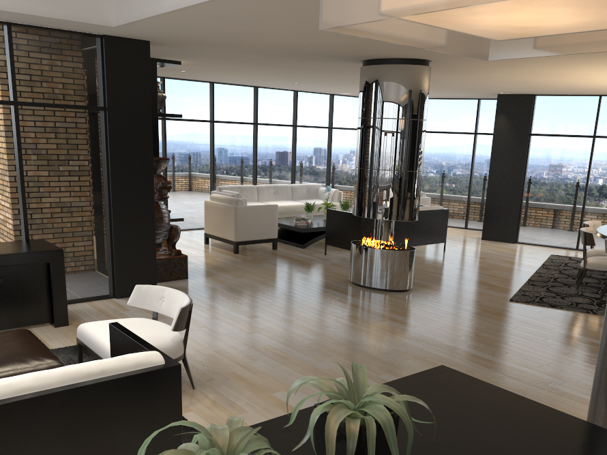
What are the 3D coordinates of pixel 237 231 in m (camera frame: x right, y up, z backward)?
(-1.03, -0.07, -9.48)

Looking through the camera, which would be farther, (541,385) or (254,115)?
(254,115)

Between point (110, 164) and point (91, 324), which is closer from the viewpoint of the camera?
point (91, 324)

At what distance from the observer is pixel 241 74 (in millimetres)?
9940

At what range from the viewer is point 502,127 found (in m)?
11.5

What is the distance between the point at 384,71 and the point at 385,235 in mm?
1932

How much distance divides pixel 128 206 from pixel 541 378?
4543 millimetres

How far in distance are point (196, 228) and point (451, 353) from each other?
7442 mm

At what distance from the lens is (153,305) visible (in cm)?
466

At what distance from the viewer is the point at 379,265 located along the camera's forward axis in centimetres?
745

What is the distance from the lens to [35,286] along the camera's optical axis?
5594mm

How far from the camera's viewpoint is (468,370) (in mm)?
4905

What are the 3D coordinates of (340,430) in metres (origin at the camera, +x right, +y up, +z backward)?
(0.09, -0.47, -1.35)

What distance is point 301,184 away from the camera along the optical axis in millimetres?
12914

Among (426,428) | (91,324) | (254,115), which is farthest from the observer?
(254,115)

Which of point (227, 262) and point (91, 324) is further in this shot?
point (227, 262)

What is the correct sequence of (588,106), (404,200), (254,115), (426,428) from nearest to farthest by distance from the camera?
1. (426,428)
2. (404,200)
3. (588,106)
4. (254,115)

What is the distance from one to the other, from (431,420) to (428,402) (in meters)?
0.13

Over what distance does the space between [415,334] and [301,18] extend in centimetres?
303

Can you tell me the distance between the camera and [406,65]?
23.2 ft

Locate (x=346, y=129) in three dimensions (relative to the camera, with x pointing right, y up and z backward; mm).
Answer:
(959, 2177, -13805)

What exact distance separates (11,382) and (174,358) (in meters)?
1.72

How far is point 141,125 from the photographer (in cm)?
667
